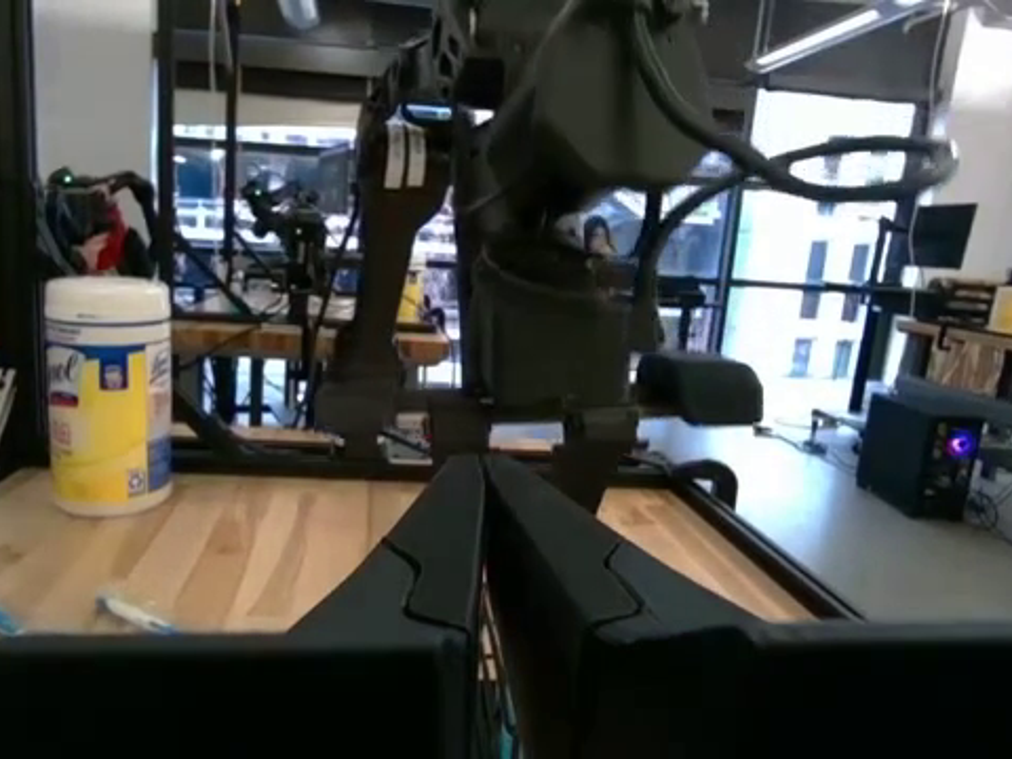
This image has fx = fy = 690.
**How much does the round tub measure along its longest side in m?**
Roughly 0.215 m

